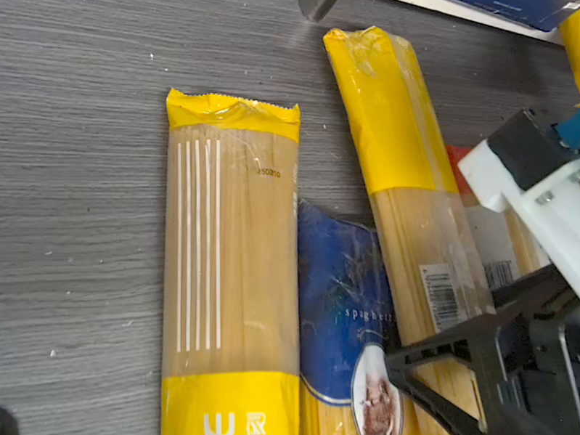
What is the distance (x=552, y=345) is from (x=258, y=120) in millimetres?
181

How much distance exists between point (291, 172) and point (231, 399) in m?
0.123

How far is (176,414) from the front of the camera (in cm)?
23.8

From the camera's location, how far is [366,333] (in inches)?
11.45

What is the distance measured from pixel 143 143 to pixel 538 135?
21.2cm

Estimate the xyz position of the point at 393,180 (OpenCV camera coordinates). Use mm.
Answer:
(64, -24, 316)

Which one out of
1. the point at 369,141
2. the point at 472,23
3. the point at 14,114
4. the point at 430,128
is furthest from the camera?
the point at 472,23

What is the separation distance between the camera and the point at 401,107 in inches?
13.43

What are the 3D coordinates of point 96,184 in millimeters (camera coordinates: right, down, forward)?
(-111, -19, 268)

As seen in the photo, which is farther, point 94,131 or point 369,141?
point 369,141

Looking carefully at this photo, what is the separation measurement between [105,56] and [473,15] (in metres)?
0.272

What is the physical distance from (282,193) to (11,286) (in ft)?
0.491

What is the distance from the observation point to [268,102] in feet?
1.104

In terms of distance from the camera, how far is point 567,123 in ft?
0.808

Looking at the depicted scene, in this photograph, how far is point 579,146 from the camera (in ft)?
0.807

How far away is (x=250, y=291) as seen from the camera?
0.262 m

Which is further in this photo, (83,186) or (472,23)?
(472,23)

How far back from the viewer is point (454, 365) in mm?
277

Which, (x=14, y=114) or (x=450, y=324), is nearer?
(x=14, y=114)

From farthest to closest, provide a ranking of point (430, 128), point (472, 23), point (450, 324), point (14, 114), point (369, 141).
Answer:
point (472, 23) > point (430, 128) > point (369, 141) > point (450, 324) > point (14, 114)

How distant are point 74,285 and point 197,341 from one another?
0.071 meters

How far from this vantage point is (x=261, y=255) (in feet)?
0.877

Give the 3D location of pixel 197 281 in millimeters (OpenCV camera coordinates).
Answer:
(-49, 30, 258)
